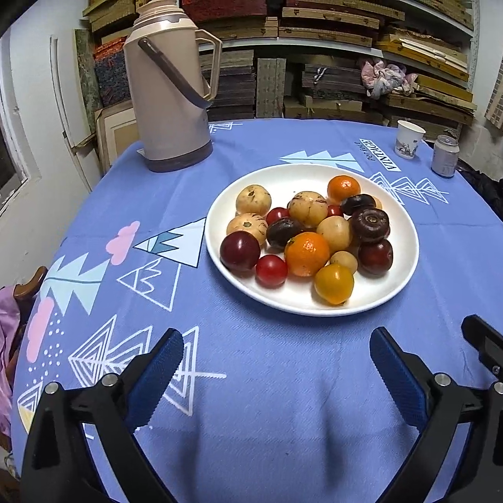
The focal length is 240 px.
After a quarter turn clockwise of the image, which of the round orange fruit seen at (307,250) or the tall beige thermos jug lies closer to the left edge?
the round orange fruit
Which is nearer the left edge of the frame, the paper cup or the round orange fruit seen at (307,250)?
the round orange fruit
If you rotated this photo by 180 degrees, would the round orange fruit seen at (307,250) be the lower of the two, compared with the paper cup?
no
To move the paper cup onto the spot of the tall beige thermos jug by the shortest path, which way does it go in the image, left or right?
left
In a horizontally flipped copy of this photo, which side would the tall beige thermos jug be on compared with the round orange fruit seen at (307,250), right or left?
right
If this scene were split into depth-ordered layers for compositing, would the layer for the paper cup sit below the layer for the round orange fruit seen at (307,250)?
yes
